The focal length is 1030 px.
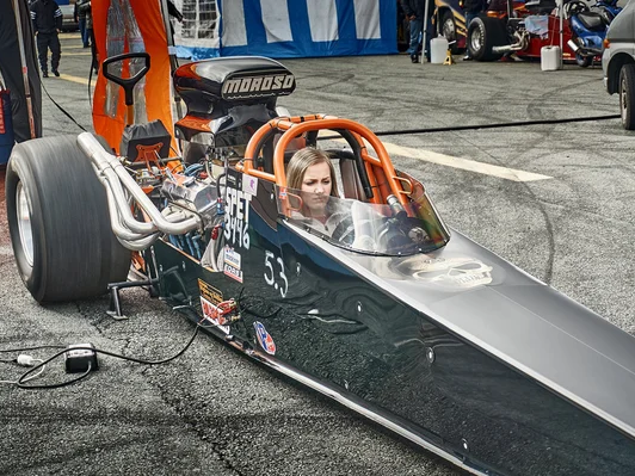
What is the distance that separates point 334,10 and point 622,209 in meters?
15.1

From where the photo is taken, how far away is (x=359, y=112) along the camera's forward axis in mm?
14153

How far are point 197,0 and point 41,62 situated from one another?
3502 mm

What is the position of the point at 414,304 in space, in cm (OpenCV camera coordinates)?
(37, 25, 390)

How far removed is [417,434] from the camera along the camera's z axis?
13.0ft

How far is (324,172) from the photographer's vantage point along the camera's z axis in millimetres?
4676

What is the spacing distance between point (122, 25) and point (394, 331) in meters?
6.32

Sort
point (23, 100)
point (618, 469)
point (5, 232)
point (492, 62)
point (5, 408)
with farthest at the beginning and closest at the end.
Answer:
point (492, 62), point (23, 100), point (5, 232), point (5, 408), point (618, 469)

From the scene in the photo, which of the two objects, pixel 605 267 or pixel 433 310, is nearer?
pixel 433 310

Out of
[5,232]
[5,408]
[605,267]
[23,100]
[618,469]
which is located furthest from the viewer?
[23,100]

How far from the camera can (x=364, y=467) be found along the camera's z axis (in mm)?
4018

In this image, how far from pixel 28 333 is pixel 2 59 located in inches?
253

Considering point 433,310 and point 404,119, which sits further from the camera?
point 404,119

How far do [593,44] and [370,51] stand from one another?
6.44m

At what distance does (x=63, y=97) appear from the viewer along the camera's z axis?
670 inches

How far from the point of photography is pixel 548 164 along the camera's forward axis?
10.2 metres

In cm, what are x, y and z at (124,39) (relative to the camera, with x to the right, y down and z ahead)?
(-178, -183, 953)

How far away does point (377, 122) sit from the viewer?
13284mm

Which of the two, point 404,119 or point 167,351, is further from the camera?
point 404,119

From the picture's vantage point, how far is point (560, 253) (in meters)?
7.07

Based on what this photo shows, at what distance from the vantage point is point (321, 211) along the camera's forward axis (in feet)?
14.9

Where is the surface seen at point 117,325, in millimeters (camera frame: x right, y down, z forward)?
(-1131, 493, 5836)

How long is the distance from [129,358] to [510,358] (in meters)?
2.33
